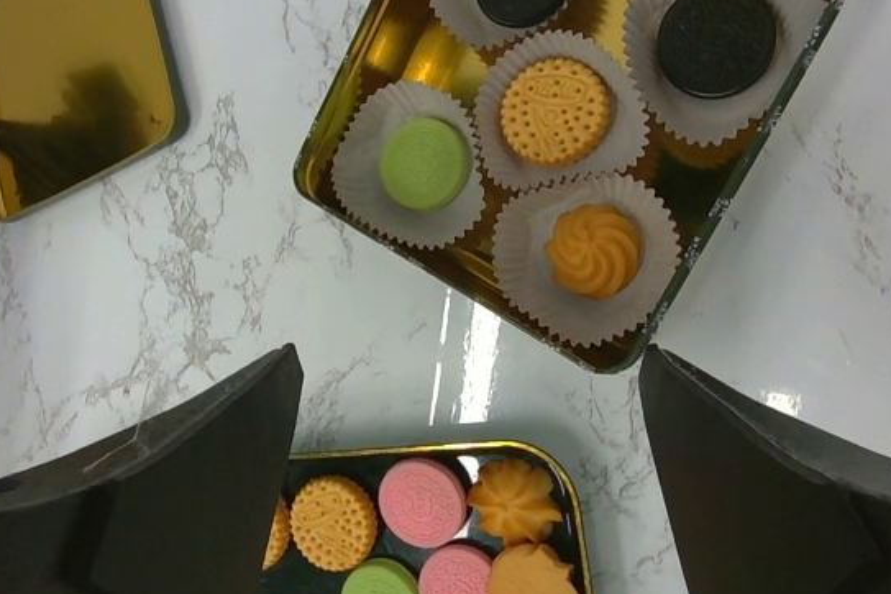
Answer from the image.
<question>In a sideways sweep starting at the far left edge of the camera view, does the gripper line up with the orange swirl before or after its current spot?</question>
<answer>after</answer>
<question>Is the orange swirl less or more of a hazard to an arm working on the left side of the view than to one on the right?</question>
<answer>less</answer>
